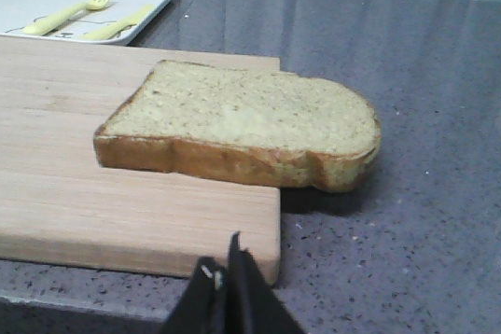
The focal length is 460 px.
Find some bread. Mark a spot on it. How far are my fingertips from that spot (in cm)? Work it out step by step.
Where the fingertips would meet: at (229, 290), depth ≈ 11.7 cm
Bread: at (242, 126), depth ≈ 24.0 cm
Ahead = object depth - fingertip depth = 24.0 - 11.7 = 12.3 cm
Right of the fingertips ≈ 1.0 cm
Down from the fingertips ≈ -5.2 cm
Distance = sqrt(ahead^2 + right^2 + down^2) = sqrt(12.3^2 + 1.0^2 + (-5.2)^2) = 13.4 cm
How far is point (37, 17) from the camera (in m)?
0.504
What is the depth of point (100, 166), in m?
0.238
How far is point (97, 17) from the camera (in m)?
0.516
